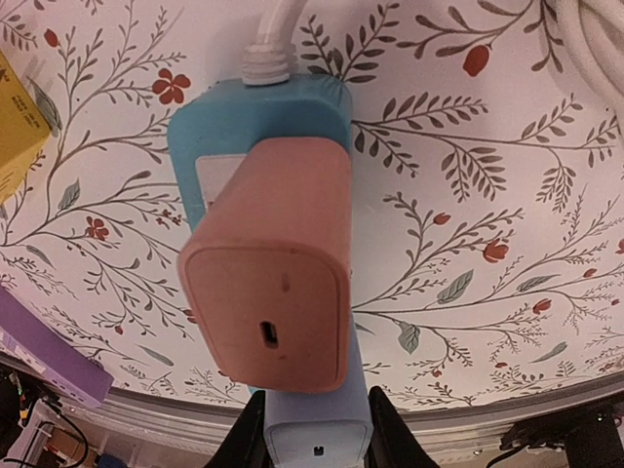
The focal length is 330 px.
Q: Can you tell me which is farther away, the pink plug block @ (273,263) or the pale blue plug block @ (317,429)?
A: The pale blue plug block sits farther back.
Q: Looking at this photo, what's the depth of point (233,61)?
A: Around 9.5 cm.
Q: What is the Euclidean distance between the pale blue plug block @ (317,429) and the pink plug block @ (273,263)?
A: 4.9 cm
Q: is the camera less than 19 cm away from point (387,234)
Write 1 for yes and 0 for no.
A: 1
